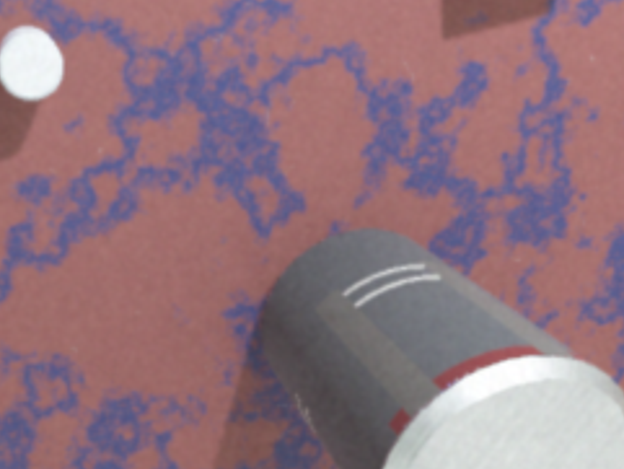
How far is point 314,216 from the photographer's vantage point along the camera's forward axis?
0.301m

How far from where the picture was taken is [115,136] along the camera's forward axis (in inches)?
10.32

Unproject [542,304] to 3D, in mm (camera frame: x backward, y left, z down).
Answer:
(-353, -90, 30)

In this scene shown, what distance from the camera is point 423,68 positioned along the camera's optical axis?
297 mm

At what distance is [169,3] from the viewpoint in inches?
10.06

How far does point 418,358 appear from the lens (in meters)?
0.225

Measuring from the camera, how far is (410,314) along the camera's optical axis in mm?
242

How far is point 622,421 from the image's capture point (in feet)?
0.751

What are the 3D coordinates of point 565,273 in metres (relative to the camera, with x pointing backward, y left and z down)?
(-0.351, -0.098, 0.017)

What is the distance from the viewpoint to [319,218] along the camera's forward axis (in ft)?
0.990
